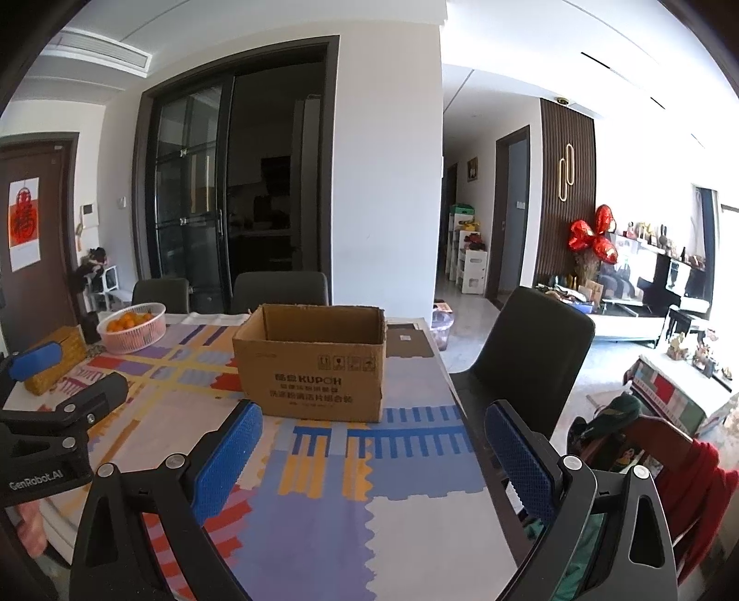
What's the range from the camera to pixel (408, 79)? (Unit: centimetres)
=> 115.0cm.
What's the range from the camera to pixel (218, 374)? (Unit: centimetres)
=> 54.3cm.
What's the range from the camera to pixel (195, 155)? (Unit: centimetres)
=> 139.4cm.
